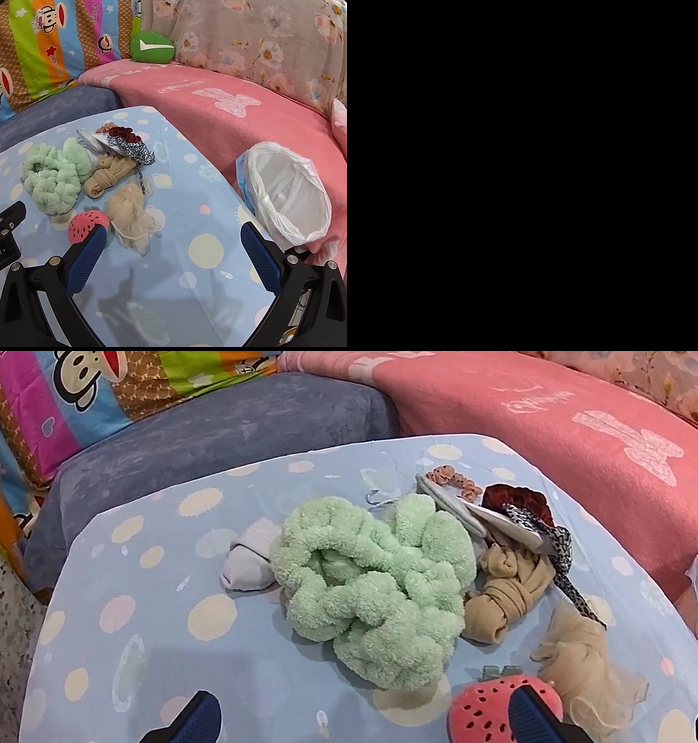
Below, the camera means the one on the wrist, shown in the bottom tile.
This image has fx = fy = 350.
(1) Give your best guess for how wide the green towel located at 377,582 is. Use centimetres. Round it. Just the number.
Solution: 12
